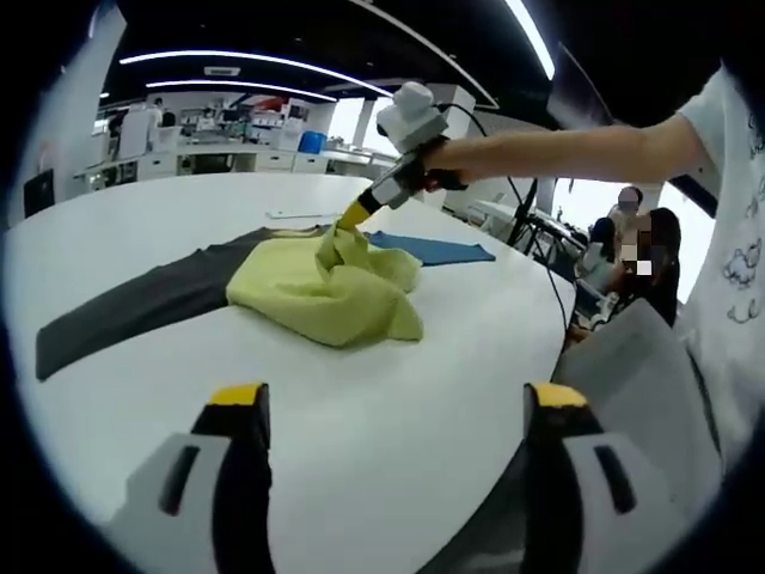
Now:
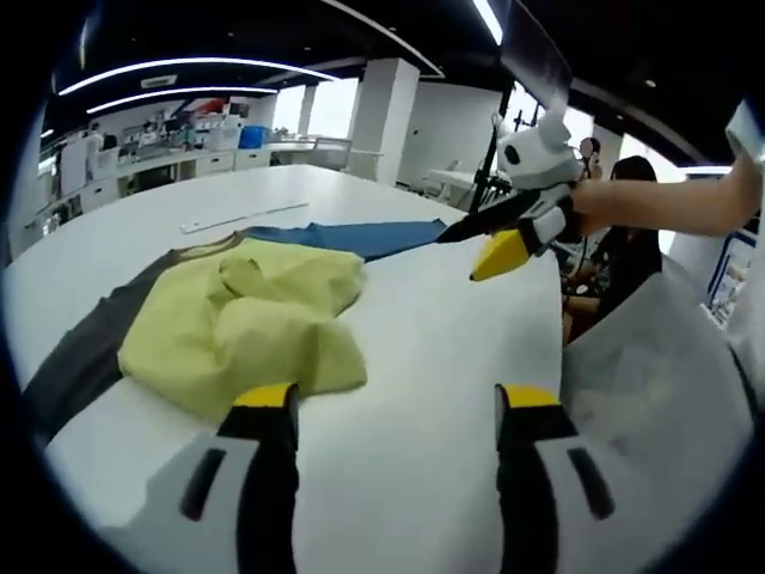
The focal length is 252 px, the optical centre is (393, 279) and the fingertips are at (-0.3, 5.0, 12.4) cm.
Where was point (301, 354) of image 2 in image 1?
[384, 310]
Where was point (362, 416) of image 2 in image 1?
[416, 359]
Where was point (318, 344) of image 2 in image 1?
[396, 307]
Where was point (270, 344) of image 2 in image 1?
[368, 299]
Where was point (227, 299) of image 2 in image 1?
[333, 264]
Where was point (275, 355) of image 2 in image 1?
[369, 307]
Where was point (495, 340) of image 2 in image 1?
[510, 335]
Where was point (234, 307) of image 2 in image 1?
[341, 269]
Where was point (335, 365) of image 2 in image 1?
[403, 323]
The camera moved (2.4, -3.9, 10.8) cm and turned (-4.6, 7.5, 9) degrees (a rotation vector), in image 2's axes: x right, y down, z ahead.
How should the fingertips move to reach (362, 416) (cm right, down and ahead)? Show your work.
In image 1: (416, 359)
Lens distortion: too large to triangulate
Depth by eye ≈ 16.3 cm
Right of the camera ≈ -2.2 cm
Down from the camera ≈ 10.0 cm
Offset = (right, down, depth) − fingertips = (-2.2, 10.0, 16.3) − (-0.3, 5.0, 12.4) = (-1.9, 5.0, 3.9) cm
Between the fingers? no
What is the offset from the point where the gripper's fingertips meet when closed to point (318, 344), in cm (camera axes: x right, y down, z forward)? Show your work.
In image 1: (396, 307)
Lens distortion: too large to triangulate
Depth by eye ≈ 17.3 cm
Right of the camera ≈ -5.4 cm
Down from the camera ≈ 4.7 cm
Offset = (right, down, depth) − fingertips = (-5.4, 4.7, 17.3) − (-0.3, 5.0, 12.4) = (-5.1, -0.3, 4.9) cm
Between the fingers? no
